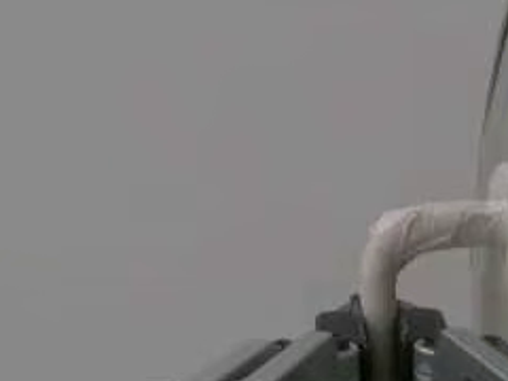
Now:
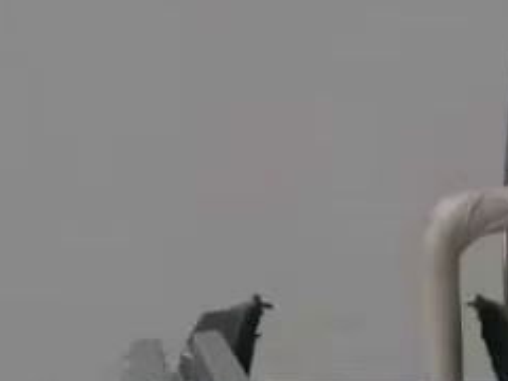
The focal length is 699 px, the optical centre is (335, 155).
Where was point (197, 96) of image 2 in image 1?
[304, 76]
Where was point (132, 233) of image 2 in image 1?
[225, 198]
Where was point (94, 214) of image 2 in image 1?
[192, 174]
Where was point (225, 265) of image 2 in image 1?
[309, 240]
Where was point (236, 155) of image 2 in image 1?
[333, 137]
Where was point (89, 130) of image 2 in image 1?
[199, 94]
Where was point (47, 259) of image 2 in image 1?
[143, 210]
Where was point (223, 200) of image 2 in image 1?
[315, 178]
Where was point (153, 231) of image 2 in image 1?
[245, 198]
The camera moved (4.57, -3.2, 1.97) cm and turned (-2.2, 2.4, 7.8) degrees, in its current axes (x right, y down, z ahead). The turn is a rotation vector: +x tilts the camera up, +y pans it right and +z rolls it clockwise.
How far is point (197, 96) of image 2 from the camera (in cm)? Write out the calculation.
Match in image 1: (304, 76)
Lens distortion: small
Corrected for the turn = (304, 76) rotated by (2.2, -2.4, -7.8) degrees = (262, 55)
Parallax in x = 262 - 197 = 65 px
Pixels from centre = 262 - 335 = -73 px
Depth = (focal length * move right - pixels from centre * move ahead) / parallax = (699 * 4.57 - (-73) * 1.97) / 65 = (3194.43 - (-143.81)) / 65 = 3338.24 / 65 = 51.4 cm
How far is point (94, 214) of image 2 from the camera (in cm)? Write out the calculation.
Match in image 1: (192, 174)
Lens distortion: small
Corrected for the turn = (192, 174) rotated by (2.2, -2.4, -7.8) degrees = (164, 169)
Parallax in x = 164 - 94 = 70 px
Pixels from centre = 164 - 335 = -171 px
Depth = (focal length * move right - pixels from centre * move ahead) / parallax = (699 * 4.57 - (-171) * 1.97) / 70 = (3194.43 - (-336.87)) / 70 = 3531.3 / 70 = 50.4 cm
